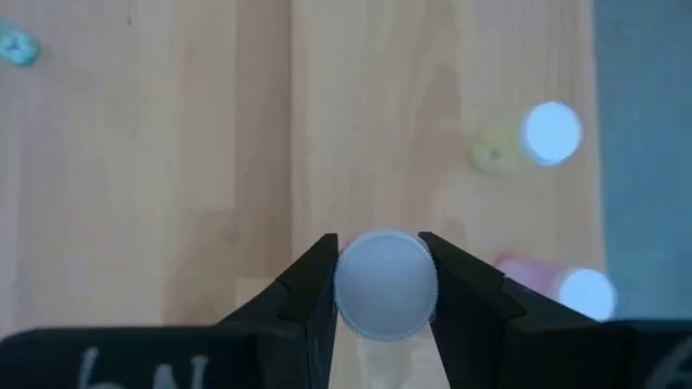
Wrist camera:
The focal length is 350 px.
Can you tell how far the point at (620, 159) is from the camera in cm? 95.5
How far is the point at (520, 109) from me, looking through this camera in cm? 21.6
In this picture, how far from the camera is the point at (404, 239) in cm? 8.6
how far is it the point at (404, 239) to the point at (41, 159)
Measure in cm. 26.5
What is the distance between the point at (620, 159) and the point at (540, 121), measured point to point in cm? 105.4
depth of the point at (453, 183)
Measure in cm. 20.9
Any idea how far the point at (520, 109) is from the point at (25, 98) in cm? 32.7
